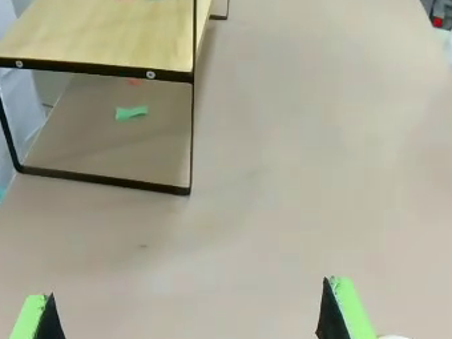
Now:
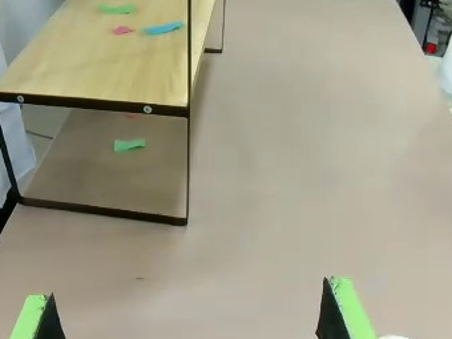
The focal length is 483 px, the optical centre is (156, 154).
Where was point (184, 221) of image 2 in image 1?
[186, 191]
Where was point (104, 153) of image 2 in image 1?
[105, 120]
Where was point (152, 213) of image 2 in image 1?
[154, 182]
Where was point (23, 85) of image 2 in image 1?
[22, 50]
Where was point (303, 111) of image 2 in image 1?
[310, 80]
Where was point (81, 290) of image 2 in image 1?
[81, 261]
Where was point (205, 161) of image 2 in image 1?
[209, 129]
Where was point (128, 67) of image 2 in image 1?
[131, 31]
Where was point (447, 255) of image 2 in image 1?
out of view
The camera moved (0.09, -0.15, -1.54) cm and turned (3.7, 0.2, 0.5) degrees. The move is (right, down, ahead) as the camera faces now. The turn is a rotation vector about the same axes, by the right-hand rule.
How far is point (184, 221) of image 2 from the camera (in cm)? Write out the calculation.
Same point in image 1: (186, 191)
Lens distortion: small
Without the rotation = (186, 191) rotated by (-3.7, -0.2, -0.5) degrees = (185, 222)
Parallax in x = 185 - 184 = 1 px, too small to triangulate
Estimated depth ≈ 53.1 cm
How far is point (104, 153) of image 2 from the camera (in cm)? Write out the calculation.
Same point in image 1: (105, 120)
Lens distortion: small
Without the rotation = (105, 120) rotated by (-3.7, -0.2, -0.5) degrees = (103, 152)
Parallax in x = 103 - 104 = -1 px, too small to triangulate
Estimated depth ≈ 63.2 cm
